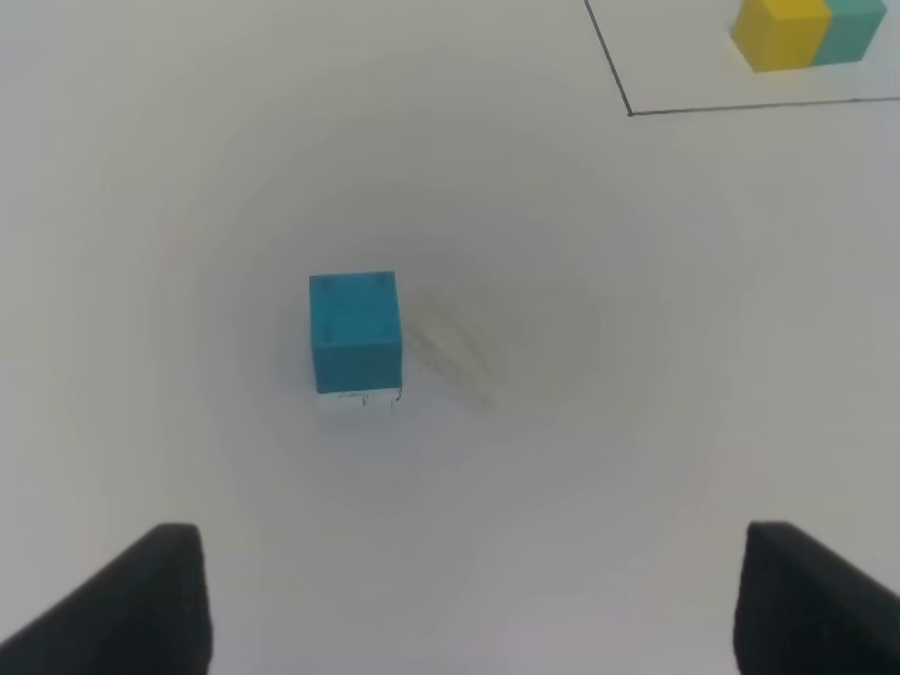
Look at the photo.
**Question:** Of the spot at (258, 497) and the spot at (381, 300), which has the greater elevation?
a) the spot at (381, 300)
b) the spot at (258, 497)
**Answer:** a)

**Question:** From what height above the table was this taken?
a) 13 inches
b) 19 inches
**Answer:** a)

